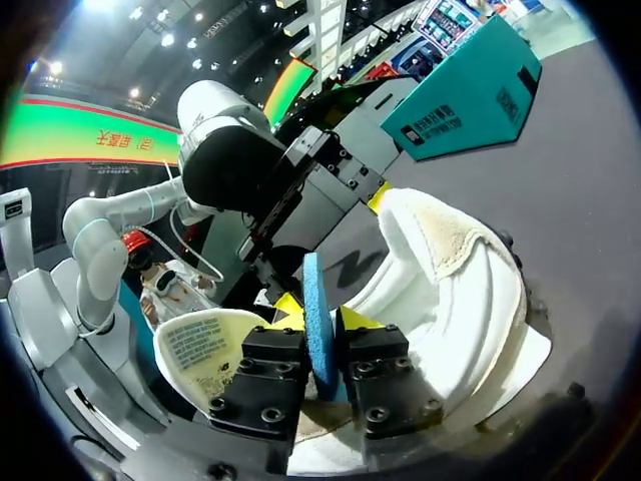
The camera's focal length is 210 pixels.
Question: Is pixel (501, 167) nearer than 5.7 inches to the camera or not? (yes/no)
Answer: No

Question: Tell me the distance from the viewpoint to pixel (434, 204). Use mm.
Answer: 76

